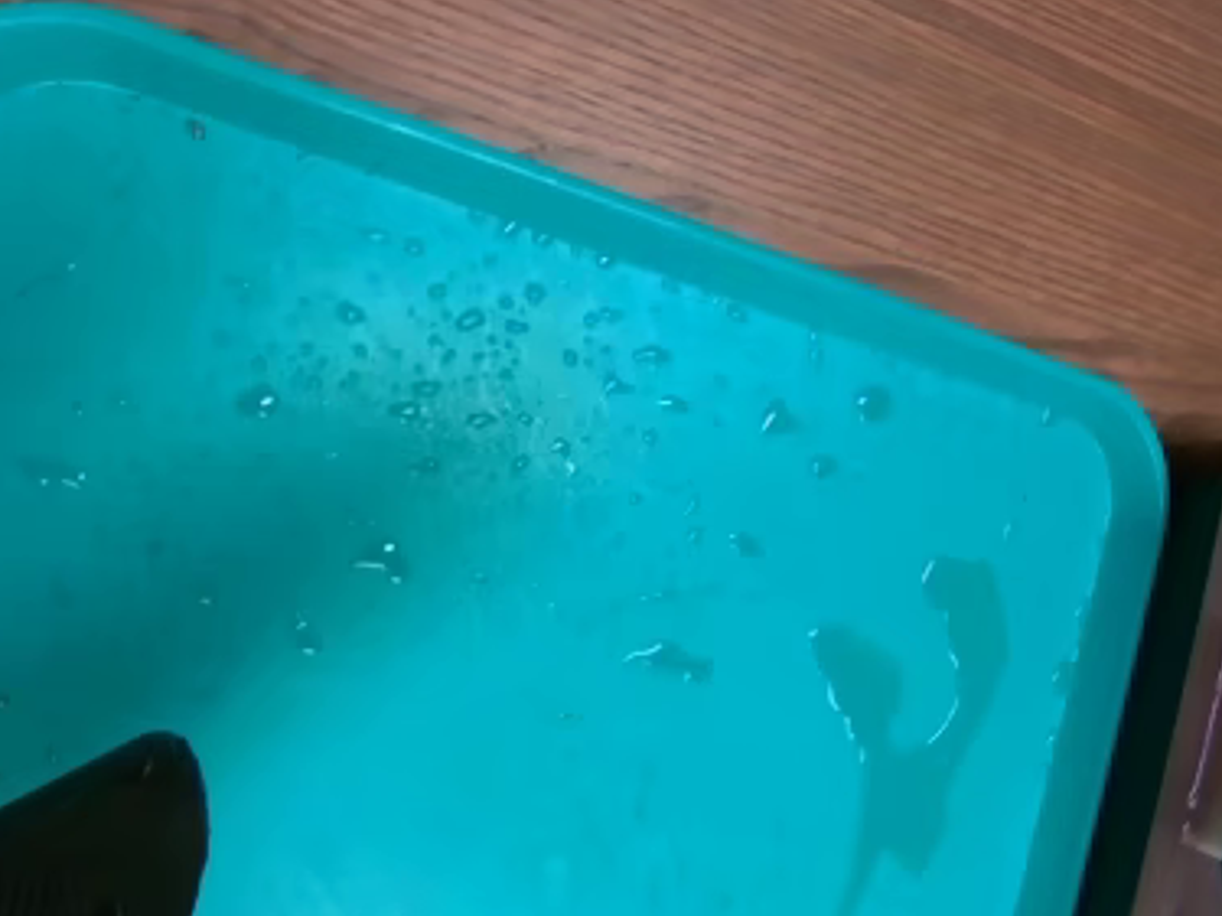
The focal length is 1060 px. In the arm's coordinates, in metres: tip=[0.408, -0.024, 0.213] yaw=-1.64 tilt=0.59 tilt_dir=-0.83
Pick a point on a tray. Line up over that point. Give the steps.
Tray: pixel (304, 444)
Going straight down, the gripper lands at: (384, 507)
Gap right in the picture: about -0.021 m
Gap up in the picture: about 0.018 m
Picture right, in the arm's axes = (cos(yaw), sin(yaw)) = (cos(-1.64), sin(-1.64)) = (-0.069, -0.998)
Picture up, in the arm's axes = (-sin(yaw), cos(yaw)) = (0.998, -0.069)
Move = gap right * picture right + gap up * picture up = -0.021 * (-0.069, -0.998) + 0.018 * (0.998, -0.069) = (0.019, 0.020) m
Goal = tip + move = (0.408, -0.024) + (0.019, 0.020) = (0.427, -0.004) m
Distance to move = sqrt(0.019^2 + 0.020^2) = 0.028 m
Lined up to begin with (within 0.02 m)? 0.028 >= 0.02, so no
